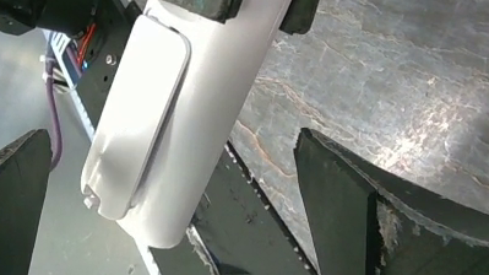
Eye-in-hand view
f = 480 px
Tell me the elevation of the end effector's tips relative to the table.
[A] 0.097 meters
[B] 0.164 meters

B

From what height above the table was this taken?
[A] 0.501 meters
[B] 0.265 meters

B

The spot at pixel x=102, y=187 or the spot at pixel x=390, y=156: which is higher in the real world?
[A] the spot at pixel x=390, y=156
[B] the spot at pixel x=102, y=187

B

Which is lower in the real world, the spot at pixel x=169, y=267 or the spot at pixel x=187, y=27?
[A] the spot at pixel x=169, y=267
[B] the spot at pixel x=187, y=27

A

